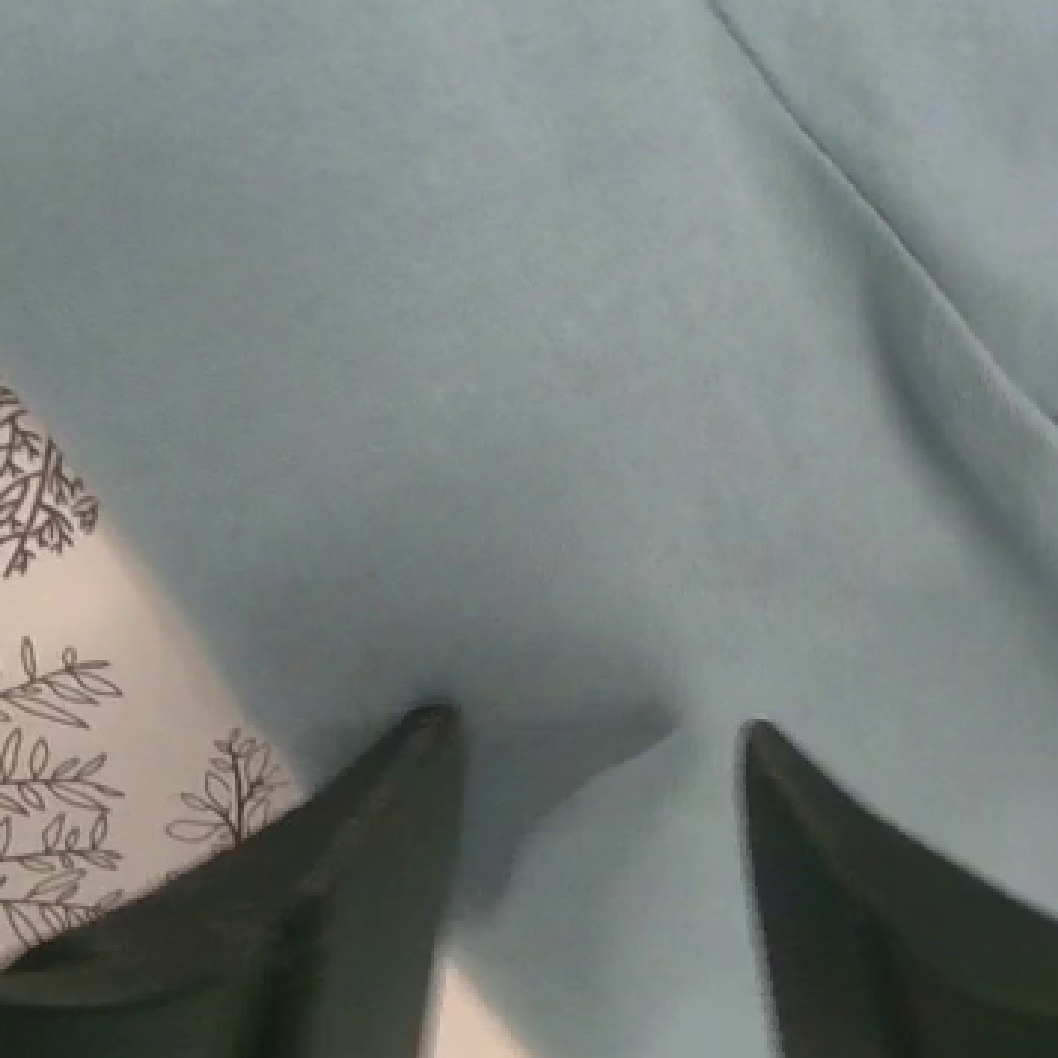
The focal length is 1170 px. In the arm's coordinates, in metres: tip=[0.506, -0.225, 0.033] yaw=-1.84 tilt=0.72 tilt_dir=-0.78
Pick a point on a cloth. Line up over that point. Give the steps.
Cloth: pixel (958, 328)
Spot straight below the gripper: (558, 711)
Offset right in the image ~ 0.061 m
Offset up in the image ~ 0.051 m
Image right, in the arm's axes = (cos(yaw), sin(yaw)) = (cos(-1.84), sin(-1.84)) = (-0.266, -0.964)
Image up, in the arm's axes = (-sin(yaw), cos(yaw)) = (0.964, -0.266)
Move = offset right * image right + offset up * image up = 0.061 * (-0.266, -0.964) + 0.051 * (0.964, -0.266) = (0.033, -0.072) m
New position = tip + move = (0.506, -0.225) + (0.033, -0.072) = (0.539, -0.297) m
Length of the move = sqrt(0.033**2 + (-0.072)**2) = 0.079 m
Lined up before moving (within 0.02 m)? 0.079 >= 0.02, so no
